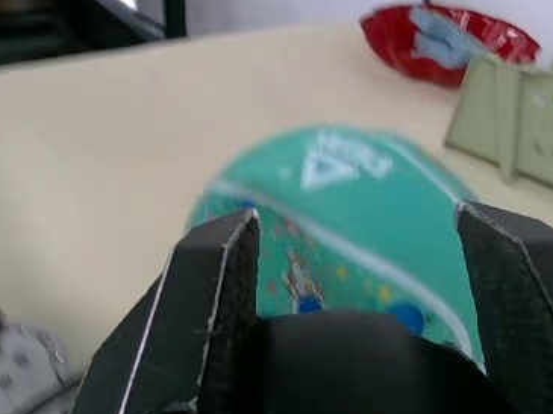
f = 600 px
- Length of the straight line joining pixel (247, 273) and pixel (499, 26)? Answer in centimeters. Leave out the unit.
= 84.1
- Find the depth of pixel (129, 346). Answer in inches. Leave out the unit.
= 2.5
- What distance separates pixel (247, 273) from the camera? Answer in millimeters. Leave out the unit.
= 89
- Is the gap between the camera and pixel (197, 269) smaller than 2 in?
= Nope.
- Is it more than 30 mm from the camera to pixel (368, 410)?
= Yep.
